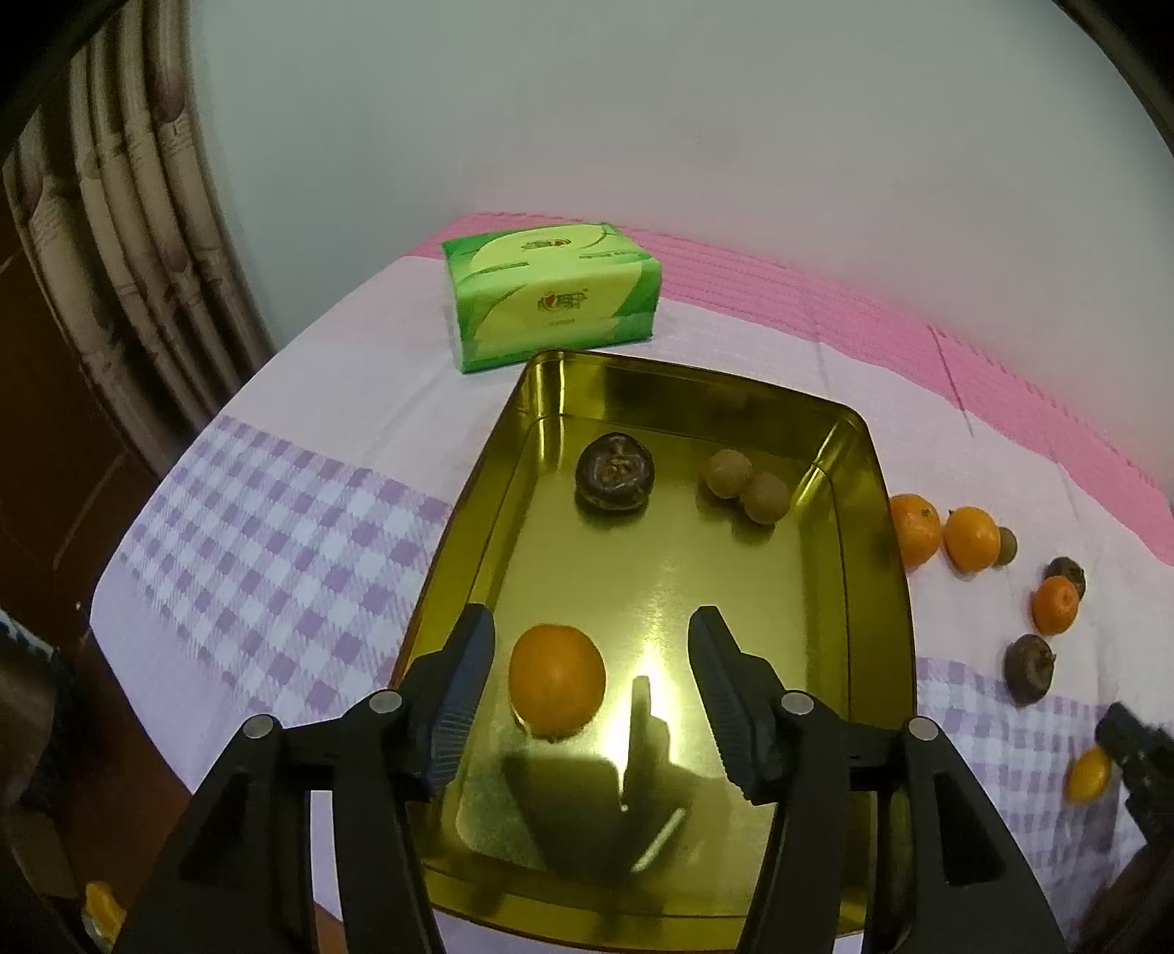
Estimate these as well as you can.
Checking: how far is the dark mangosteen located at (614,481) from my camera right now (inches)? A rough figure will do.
8 inches
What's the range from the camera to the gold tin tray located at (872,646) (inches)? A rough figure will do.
6 inches
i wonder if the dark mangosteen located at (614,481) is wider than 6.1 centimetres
no
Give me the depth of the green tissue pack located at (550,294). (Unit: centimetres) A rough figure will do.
25 centimetres
